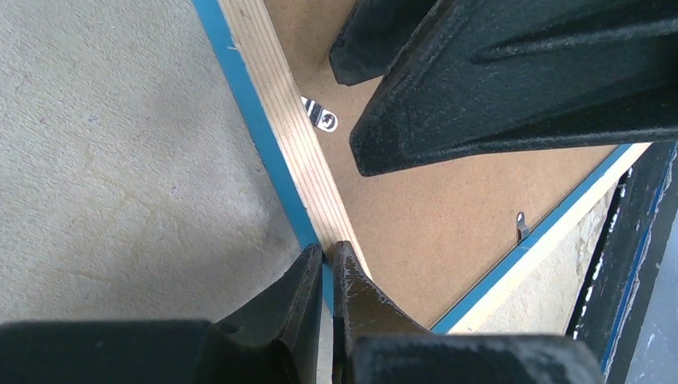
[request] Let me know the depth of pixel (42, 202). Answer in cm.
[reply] Estimated at 11.6cm.
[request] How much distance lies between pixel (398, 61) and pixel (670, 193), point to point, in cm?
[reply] Best guess: 42.2cm.
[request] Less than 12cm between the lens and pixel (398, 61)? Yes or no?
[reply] yes
